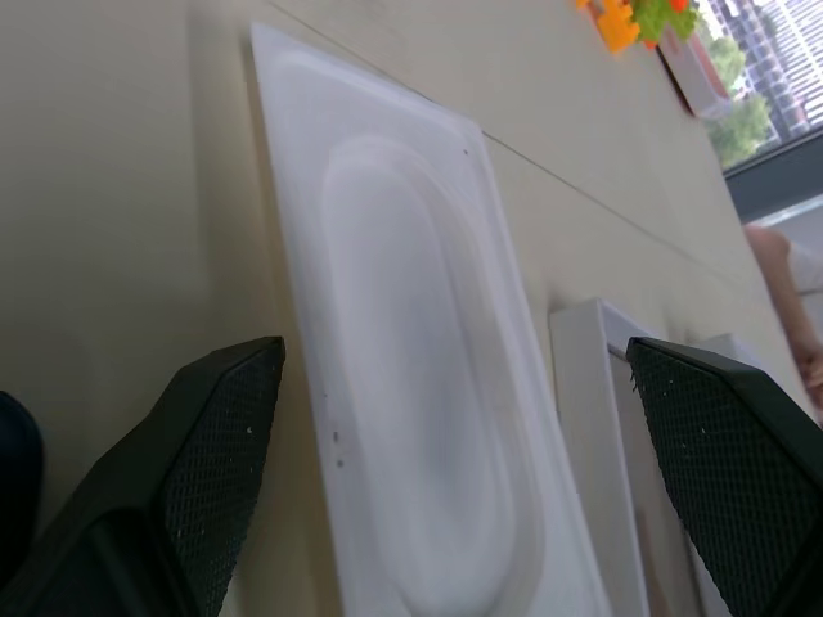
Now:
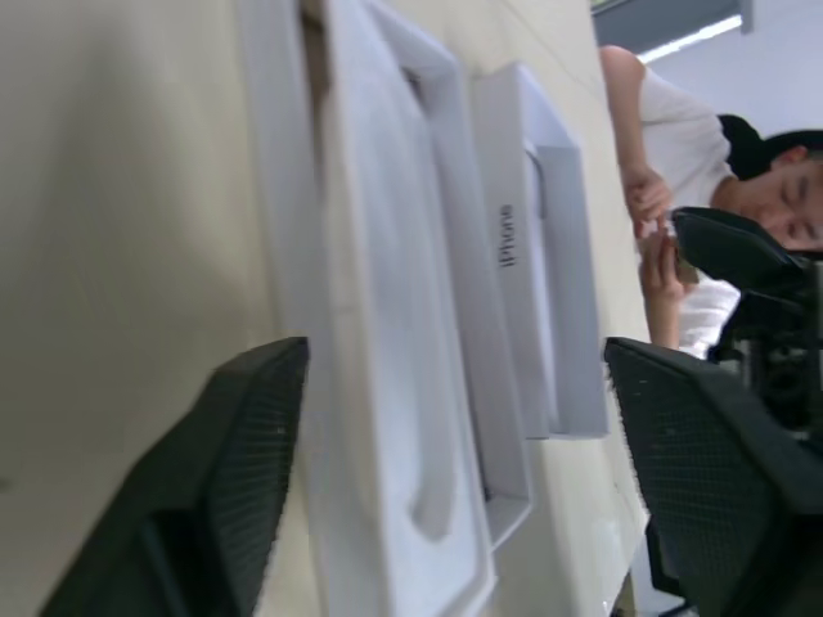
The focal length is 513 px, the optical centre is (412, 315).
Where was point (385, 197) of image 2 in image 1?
hidden
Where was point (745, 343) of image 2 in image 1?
out of view
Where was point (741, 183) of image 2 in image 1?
out of view
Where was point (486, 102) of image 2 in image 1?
hidden
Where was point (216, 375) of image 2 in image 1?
on the gripper
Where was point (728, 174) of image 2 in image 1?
out of view
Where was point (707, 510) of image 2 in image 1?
on the gripper
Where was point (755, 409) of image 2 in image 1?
on the gripper
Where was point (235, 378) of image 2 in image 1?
on the gripper
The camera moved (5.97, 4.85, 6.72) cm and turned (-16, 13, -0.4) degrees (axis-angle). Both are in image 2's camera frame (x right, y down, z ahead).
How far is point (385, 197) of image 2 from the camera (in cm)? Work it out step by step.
Match in image 1: hidden, so can't triangulate
Depth ≈ 13.0 cm
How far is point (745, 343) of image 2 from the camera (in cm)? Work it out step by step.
Match in image 1: out of view, so can't triangulate
Depth ≈ 20.7 cm
